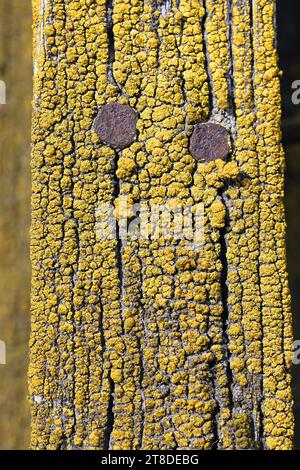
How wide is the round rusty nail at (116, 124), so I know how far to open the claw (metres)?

Looks like 0.010 m.

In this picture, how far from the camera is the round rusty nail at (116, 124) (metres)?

Depth: 0.187 m.

